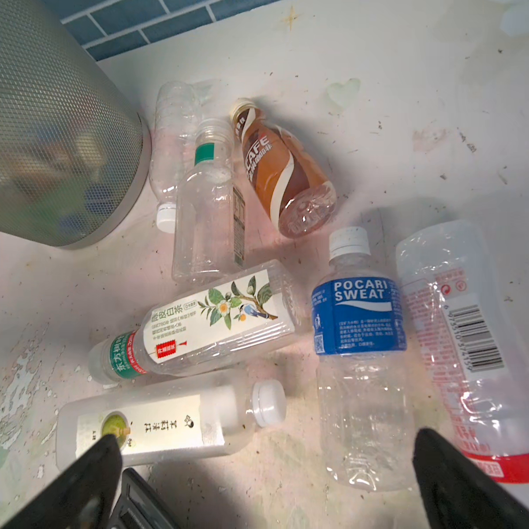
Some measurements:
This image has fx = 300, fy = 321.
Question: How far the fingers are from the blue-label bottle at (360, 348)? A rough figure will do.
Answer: That's about 0.12 meters.

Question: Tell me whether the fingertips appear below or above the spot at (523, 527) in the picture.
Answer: In the picture, the fingertips are above the spot at (523, 527).

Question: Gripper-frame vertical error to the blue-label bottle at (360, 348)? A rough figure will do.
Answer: Shift 0.04 meters down.

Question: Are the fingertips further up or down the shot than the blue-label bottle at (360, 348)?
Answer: The fingertips are further down in the shot.

